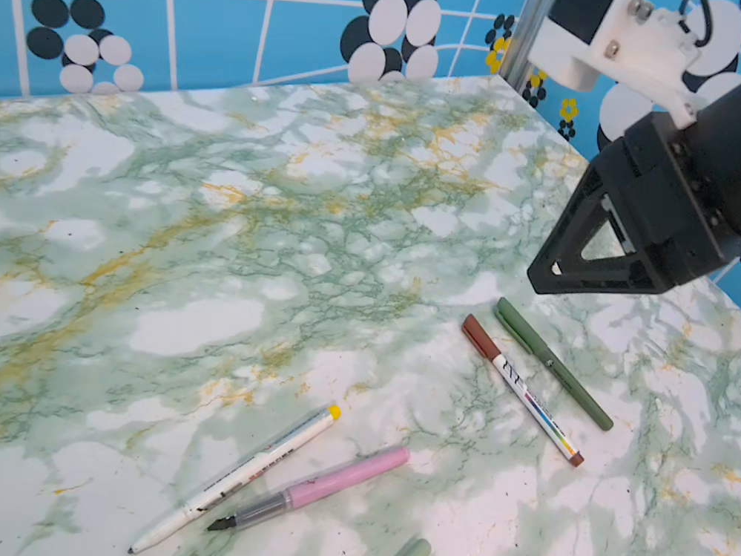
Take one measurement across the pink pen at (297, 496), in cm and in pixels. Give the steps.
Physical size ≈ 12.0 cm
Opposite edges: (212, 530), (408, 452)
Size in the image = √((408 - 212)² + (530 - 452)²) = 211 px
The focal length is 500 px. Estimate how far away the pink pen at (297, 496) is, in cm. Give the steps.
Distance = focal length × physical size / size in the image = 500 × 12.0 / 211 = 28.4 cm
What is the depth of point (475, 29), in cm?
71.7
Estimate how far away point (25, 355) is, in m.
0.28
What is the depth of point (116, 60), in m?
0.45
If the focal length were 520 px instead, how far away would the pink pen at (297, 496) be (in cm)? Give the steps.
Distance = focal length × physical size / size in the image = 520 × 12.0 / 211 = 29.6 cm
